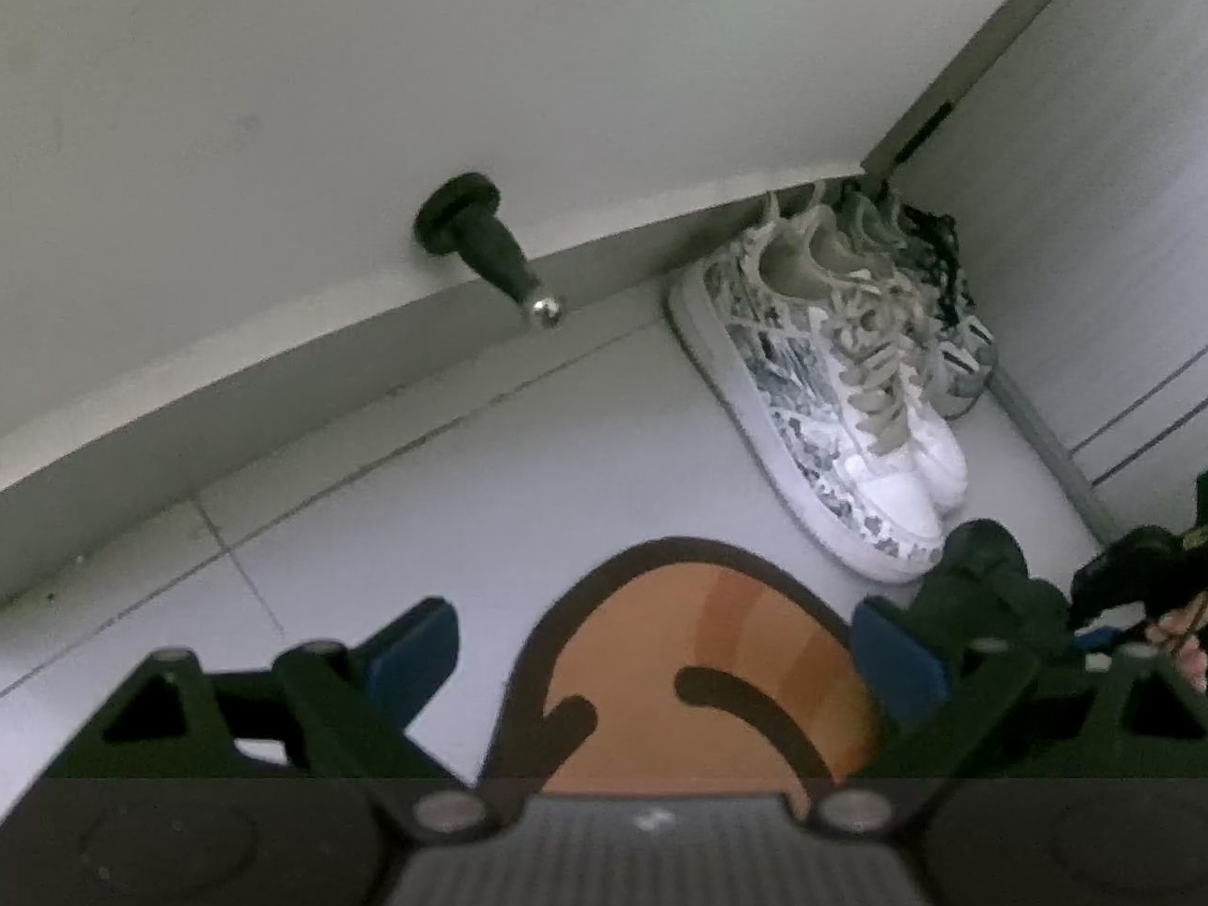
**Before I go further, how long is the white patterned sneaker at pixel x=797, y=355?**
10.7 inches.

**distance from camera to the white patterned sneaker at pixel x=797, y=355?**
17.7 inches.

